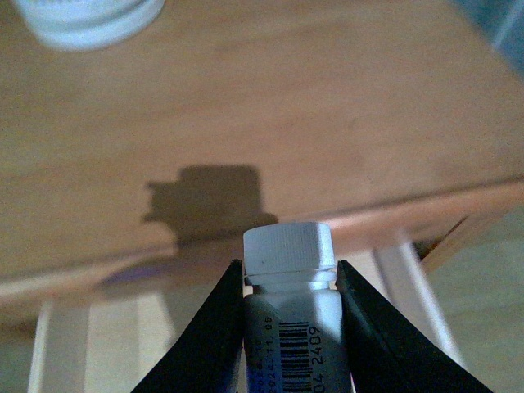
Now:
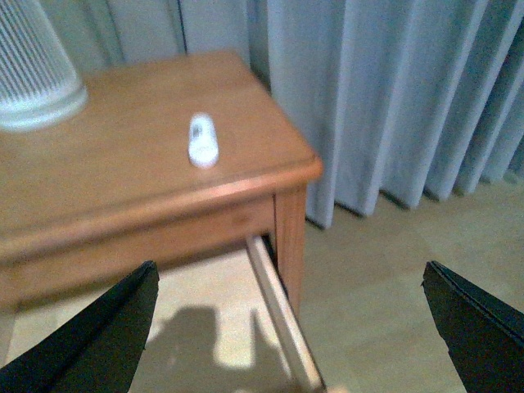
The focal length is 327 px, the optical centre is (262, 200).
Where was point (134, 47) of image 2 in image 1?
out of view
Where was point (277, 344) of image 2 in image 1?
hidden
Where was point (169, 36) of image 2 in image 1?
out of view
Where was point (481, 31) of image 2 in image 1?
out of view
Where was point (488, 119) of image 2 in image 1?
out of view
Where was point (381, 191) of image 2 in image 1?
hidden
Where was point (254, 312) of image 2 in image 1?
hidden
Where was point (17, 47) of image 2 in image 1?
out of view
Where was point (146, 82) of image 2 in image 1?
out of view
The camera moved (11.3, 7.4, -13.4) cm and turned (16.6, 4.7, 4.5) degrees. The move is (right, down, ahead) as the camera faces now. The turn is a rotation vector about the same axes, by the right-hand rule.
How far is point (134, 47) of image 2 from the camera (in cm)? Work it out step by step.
In image 1: out of view, so can't triangulate
Depth by eye: about 56.4 cm
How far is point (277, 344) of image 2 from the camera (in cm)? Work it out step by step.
In image 1: hidden, so can't triangulate
Depth by eye: about 40.7 cm
